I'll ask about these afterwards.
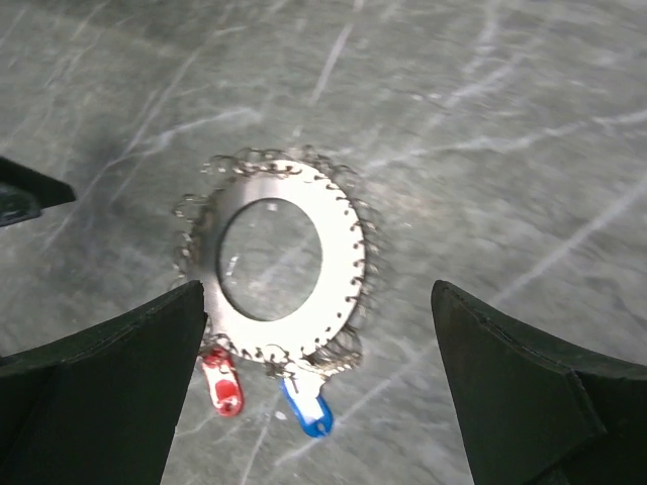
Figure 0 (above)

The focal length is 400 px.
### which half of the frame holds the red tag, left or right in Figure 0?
left

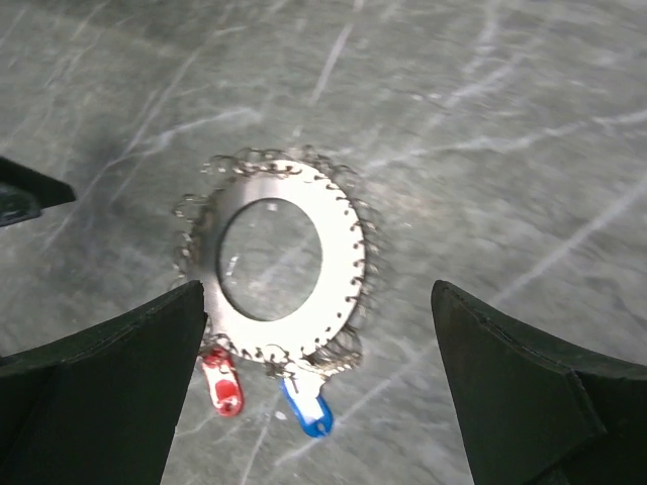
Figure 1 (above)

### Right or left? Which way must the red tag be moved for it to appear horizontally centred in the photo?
right

